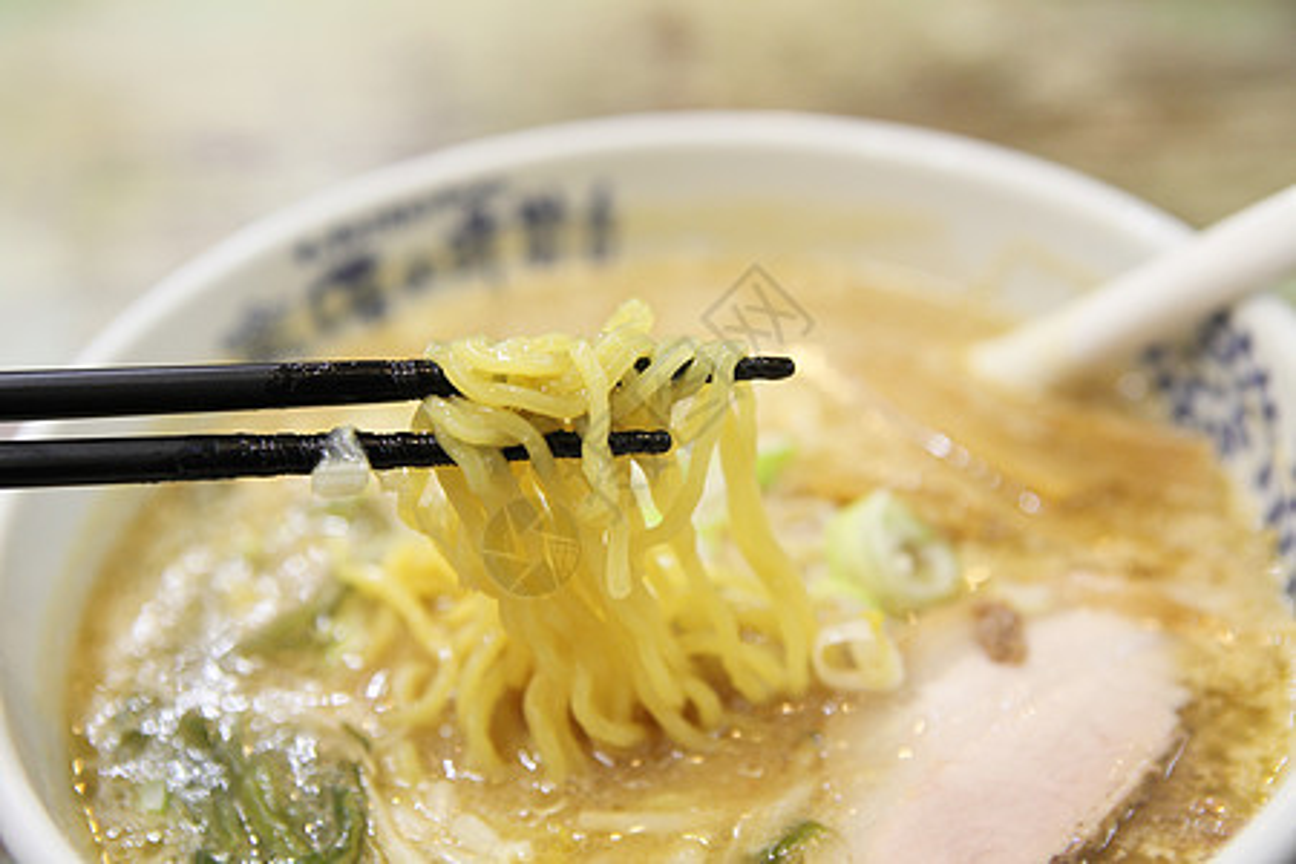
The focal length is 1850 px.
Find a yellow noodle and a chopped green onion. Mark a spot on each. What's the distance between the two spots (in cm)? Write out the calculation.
Yellow noodle: at (588, 551), depth ~ 24.9 cm
Chopped green onion: at (888, 557), depth ~ 28.8 cm
Difference across the image ~ 4.5 cm
Depth difference = 28.8 - 24.9 = 3.9 cm
Straight-line distance = sqrt(difference across the image**2 + depth difference**2) = sqrt(4.5**2 + 3.9**2) = 6.0 cm
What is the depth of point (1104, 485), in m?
0.308
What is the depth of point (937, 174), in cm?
33.8
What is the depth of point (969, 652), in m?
0.277
